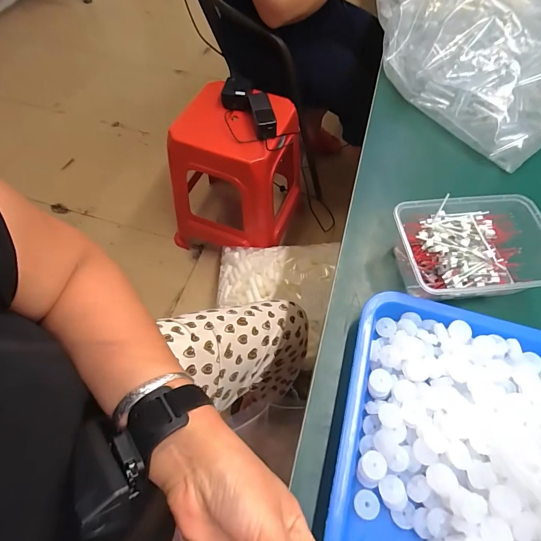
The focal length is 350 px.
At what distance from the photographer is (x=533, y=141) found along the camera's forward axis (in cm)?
51.9

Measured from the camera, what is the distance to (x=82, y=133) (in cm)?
174.0

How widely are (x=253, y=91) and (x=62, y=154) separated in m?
1.275

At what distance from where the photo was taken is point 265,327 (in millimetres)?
613

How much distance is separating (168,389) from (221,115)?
87.2cm

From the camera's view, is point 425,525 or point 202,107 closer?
point 425,525

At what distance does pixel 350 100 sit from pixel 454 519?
1.291 m

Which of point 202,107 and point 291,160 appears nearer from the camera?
point 202,107

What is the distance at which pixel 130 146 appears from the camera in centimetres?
166.8

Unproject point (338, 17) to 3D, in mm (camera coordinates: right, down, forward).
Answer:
(205, -764, 1017)

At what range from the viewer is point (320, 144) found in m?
1.530

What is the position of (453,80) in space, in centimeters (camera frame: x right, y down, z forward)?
(30.2, -31.6, 56.2)

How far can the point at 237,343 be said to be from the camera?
574 mm

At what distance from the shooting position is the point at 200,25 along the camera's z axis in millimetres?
1094

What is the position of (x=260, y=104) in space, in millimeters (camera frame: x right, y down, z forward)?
(-27, -451, 922)

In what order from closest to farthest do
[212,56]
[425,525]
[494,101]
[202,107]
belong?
[425,525]
[494,101]
[202,107]
[212,56]

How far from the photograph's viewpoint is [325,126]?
166.6cm

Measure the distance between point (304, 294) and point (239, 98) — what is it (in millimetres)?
575

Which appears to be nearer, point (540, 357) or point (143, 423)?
point (143, 423)

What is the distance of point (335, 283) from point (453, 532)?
24.4 cm

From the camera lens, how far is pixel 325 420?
0.343 metres

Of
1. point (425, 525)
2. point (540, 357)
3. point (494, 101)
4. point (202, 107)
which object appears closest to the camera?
point (425, 525)

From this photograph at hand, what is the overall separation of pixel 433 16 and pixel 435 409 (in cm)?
62.8
